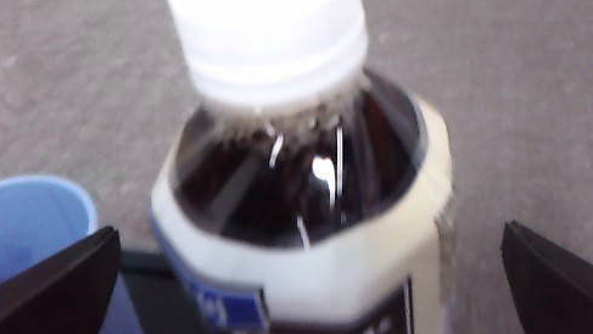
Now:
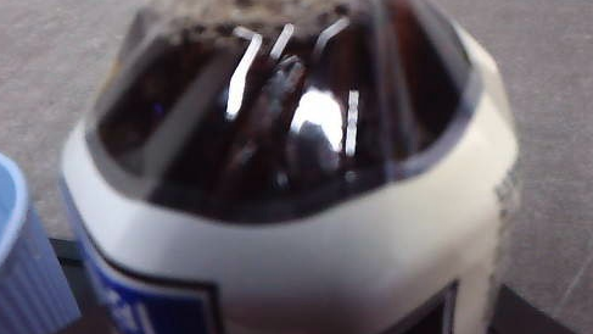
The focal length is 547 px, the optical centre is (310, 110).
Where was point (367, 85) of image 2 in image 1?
moved
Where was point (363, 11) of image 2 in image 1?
moved
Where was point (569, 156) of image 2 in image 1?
[553, 158]
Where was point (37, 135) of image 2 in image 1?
[74, 153]
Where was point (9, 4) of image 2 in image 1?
[35, 27]
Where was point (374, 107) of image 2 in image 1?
moved
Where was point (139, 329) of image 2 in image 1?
on the gripper
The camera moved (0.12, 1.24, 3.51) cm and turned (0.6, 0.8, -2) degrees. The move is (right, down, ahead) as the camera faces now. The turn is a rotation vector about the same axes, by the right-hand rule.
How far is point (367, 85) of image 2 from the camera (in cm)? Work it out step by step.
Match in image 1: it moved, so can't triangulate
Depth by eye ≈ 10.5 cm
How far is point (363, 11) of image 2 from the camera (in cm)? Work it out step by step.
Match in image 1: it moved, so can't triangulate
Depth by eye ≈ 20.2 cm
